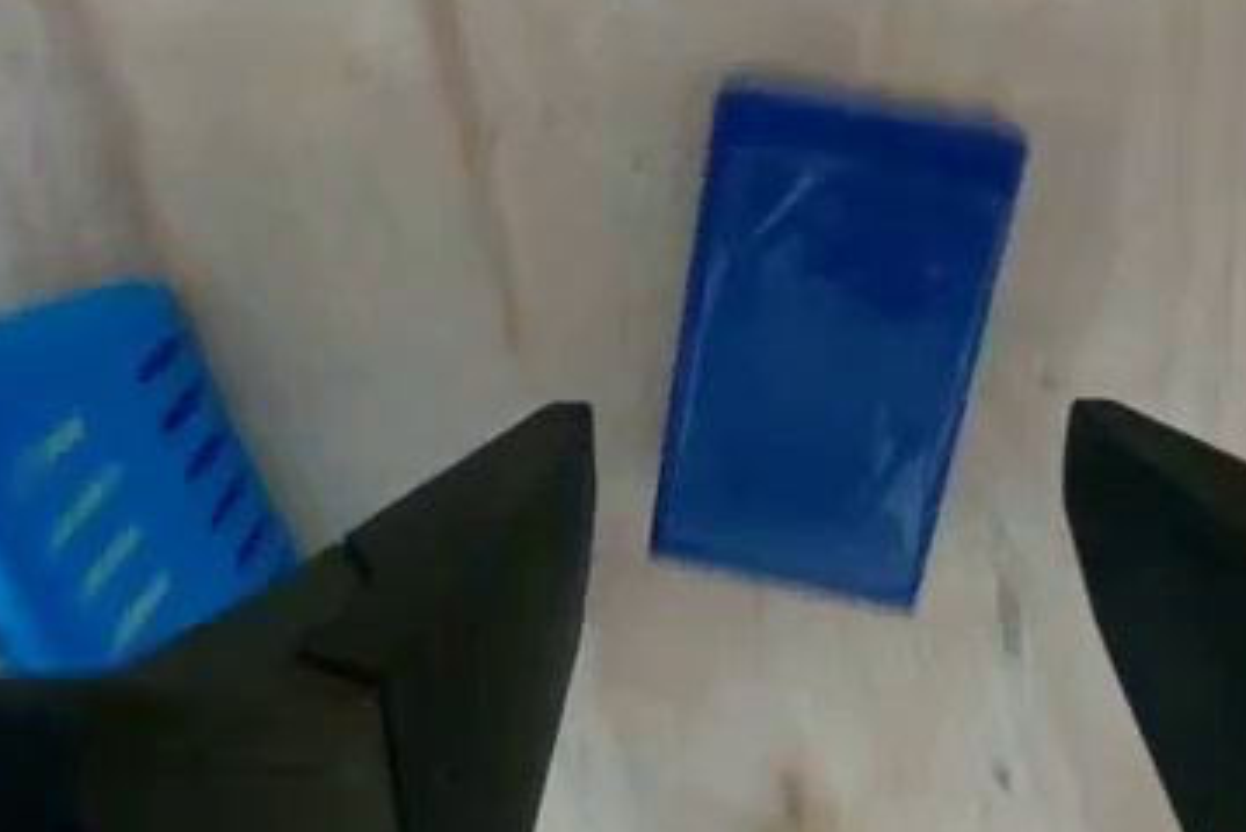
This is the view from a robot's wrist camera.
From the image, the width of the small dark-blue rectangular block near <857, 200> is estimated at 0.03 meters.
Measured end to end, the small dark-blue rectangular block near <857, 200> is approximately 0.06 meters.
